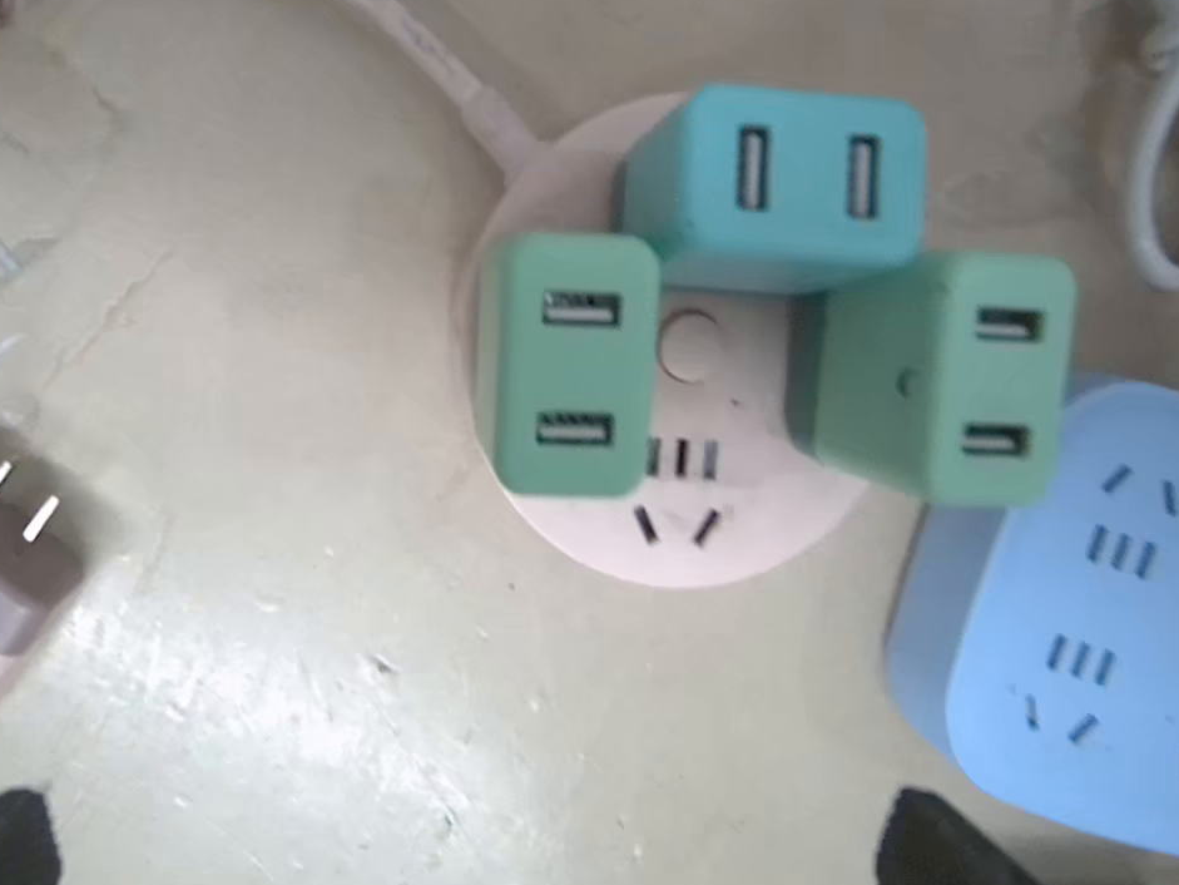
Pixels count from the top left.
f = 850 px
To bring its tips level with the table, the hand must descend 121 mm.
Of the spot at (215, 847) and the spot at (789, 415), the spot at (789, 415) is higher.
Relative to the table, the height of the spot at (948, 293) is 76 mm.
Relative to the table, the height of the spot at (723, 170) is 76 mm.
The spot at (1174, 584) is 30 mm above the table.
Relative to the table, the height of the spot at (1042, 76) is 0 mm.
